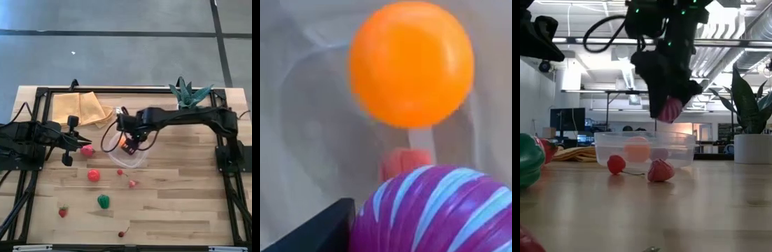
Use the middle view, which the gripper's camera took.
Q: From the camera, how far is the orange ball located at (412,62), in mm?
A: About 139 millimetres.
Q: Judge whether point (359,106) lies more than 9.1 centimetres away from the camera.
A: Yes.
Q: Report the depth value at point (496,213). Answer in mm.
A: About 72 millimetres.
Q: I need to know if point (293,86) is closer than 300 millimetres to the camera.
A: Yes.
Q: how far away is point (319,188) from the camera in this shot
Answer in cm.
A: About 19.7 centimetres.
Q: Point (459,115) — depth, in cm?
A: 18.5 centimetres.
